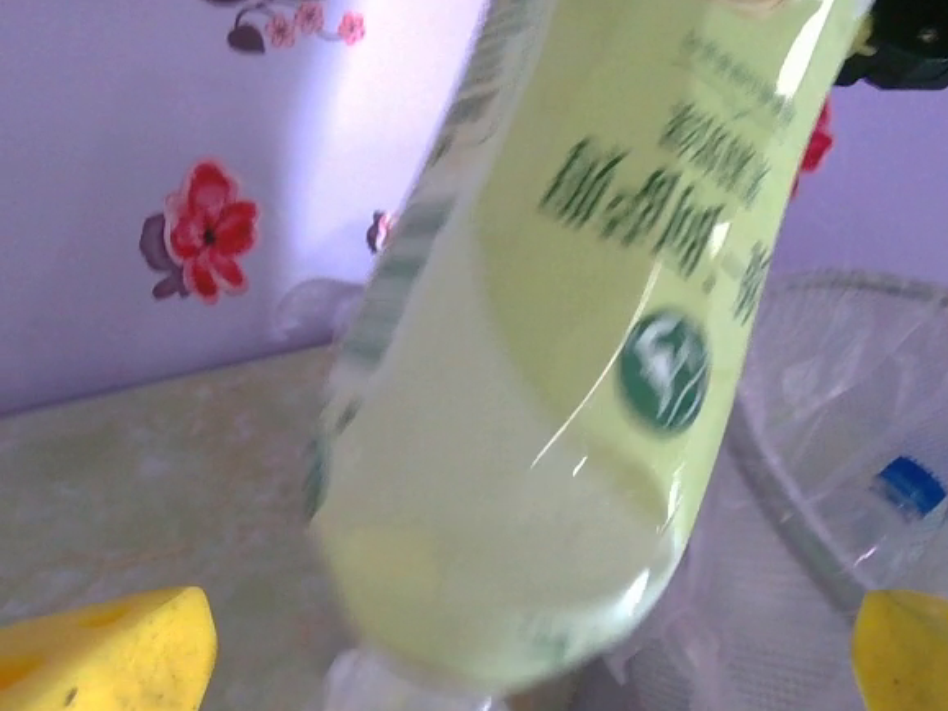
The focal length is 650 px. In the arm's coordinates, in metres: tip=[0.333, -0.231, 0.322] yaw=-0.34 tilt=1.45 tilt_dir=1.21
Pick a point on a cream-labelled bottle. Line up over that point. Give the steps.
Cream-labelled bottle: at (544, 351)
Where the gripper would land: (531, 580)
Error right in the picture ≈ -0.007 m, ignoring height (the point only appears right of the landing spot because of the viewpoint)
Error up in the picture ≈ 0.013 m
Picture right, in the arm's axes = (cos(yaw), sin(yaw)) = (cos(-0.34), sin(-0.34)) = (0.943, -0.333)
Picture up, in the arm's axes = (-sin(yaw), cos(yaw)) = (0.333, 0.943)
Move = error right * picture right + error up * picture up = -0.007 * (0.943, -0.333) + 0.013 * (0.333, 0.943) = (-0.002, 0.015) m
Target = tip + move = (0.333, -0.231) + (-0.002, 0.015) = (0.331, -0.216) m
Distance to move = sqrt((-0.002)^2 + 0.015^2) = 0.015 m
Already lined up (within 0.02 m)? 0.015 < 0.02, so yes
